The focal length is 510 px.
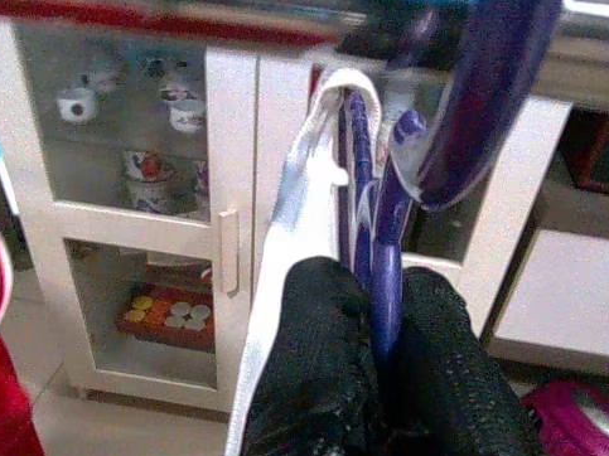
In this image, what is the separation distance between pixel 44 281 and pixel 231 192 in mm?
382

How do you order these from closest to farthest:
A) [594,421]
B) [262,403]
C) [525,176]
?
1. [262,403]
2. [525,176]
3. [594,421]

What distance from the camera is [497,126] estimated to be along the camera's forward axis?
61 millimetres

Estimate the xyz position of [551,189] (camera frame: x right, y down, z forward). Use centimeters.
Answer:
(31.4, -4.8, 62.8)

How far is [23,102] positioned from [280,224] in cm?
61.0

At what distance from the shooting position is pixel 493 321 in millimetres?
713

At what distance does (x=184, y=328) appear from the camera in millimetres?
935

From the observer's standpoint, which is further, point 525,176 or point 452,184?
point 525,176

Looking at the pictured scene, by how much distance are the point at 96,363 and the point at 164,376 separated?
0.398ft

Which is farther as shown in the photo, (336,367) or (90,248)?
(90,248)

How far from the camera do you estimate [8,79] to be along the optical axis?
25.02 inches

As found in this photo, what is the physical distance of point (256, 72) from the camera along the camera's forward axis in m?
0.561

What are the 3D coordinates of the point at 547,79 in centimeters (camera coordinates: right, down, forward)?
(3.2, -1.9, 6.5)

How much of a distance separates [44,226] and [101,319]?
0.699ft

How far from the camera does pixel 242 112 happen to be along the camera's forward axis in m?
0.590

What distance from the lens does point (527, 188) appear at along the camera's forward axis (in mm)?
561

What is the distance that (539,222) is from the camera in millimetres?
606

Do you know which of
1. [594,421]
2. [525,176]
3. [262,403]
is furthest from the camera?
[594,421]

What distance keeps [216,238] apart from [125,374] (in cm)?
39.3

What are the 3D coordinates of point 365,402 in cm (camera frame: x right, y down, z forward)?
(0.7, 2.1, 6.1)

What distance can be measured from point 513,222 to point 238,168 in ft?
1.104

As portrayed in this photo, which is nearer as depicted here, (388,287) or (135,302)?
(388,287)

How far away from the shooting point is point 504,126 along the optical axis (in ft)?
0.202
